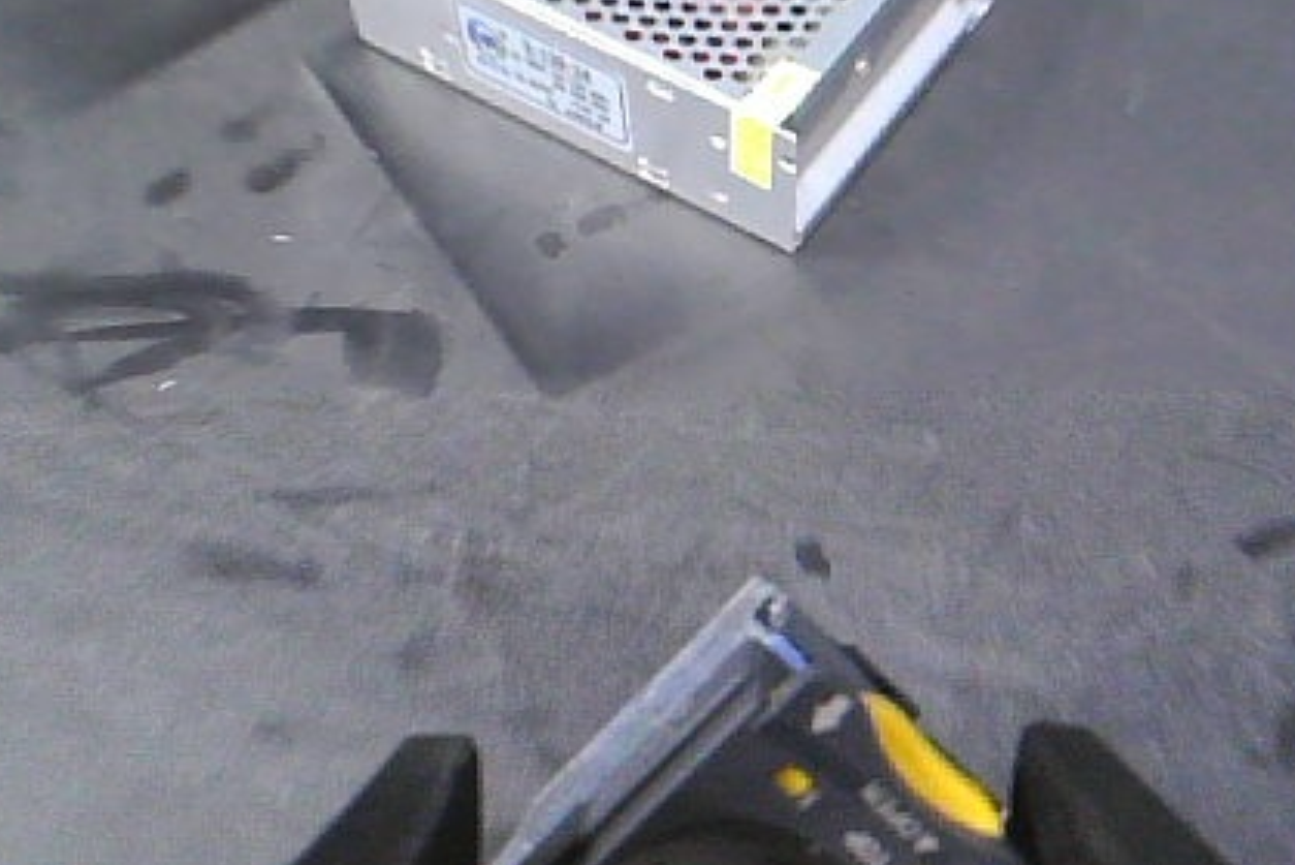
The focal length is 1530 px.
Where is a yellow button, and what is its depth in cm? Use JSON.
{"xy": [915, 754], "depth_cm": 11.1}
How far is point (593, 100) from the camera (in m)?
0.352
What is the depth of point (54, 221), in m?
0.360
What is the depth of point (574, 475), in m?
0.323
